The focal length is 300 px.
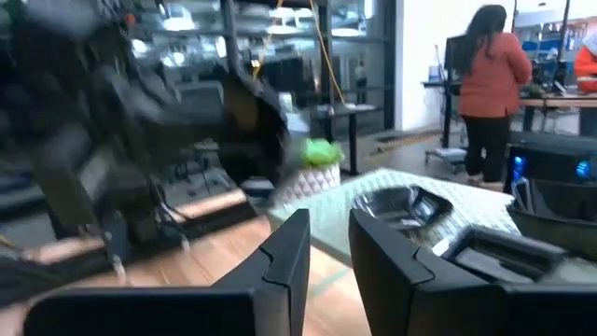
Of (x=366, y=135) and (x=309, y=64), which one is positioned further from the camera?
(x=366, y=135)

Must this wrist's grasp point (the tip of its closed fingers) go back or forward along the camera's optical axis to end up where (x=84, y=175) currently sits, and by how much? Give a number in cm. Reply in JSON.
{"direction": "forward", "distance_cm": 5.7}

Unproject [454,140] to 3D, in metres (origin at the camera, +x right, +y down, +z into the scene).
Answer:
(1.896, -0.343, 3.747)

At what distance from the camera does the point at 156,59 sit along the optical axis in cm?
27.9

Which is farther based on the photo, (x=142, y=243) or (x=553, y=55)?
(x=553, y=55)

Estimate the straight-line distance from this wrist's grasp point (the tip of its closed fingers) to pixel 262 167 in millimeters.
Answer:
140

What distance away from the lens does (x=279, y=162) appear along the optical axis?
0.664ft

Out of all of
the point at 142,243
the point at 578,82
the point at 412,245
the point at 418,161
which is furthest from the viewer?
the point at 418,161

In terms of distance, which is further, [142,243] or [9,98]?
[142,243]

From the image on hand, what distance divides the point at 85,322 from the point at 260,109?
203 millimetres

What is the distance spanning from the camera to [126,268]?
1.626 feet

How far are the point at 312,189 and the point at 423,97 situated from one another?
488.5 centimetres

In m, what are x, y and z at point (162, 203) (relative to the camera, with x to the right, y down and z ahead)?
(-0.255, 0.066, 0.549)

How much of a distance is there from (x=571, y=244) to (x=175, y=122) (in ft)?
1.007

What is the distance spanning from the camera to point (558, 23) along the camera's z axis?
112.94 inches

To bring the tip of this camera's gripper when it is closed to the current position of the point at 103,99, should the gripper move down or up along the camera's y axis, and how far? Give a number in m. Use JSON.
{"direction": "up", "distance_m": 0.066}

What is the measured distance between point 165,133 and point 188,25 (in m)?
3.684

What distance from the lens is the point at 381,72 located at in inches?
190.13

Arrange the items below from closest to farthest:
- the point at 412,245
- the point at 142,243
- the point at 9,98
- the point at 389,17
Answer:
the point at 412,245
the point at 9,98
the point at 142,243
the point at 389,17

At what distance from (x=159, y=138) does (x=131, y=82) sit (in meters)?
0.052

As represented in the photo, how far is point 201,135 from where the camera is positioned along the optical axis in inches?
9.30

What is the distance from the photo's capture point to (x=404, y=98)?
485.0 cm

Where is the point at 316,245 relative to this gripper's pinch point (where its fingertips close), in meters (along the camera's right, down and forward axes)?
(0.003, 0.056, 0.180)

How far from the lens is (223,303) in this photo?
3.5cm

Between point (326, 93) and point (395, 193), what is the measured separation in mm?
3642

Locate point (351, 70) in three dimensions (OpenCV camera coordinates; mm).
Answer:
(744, -1492, 4616)

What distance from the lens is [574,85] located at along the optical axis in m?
2.596
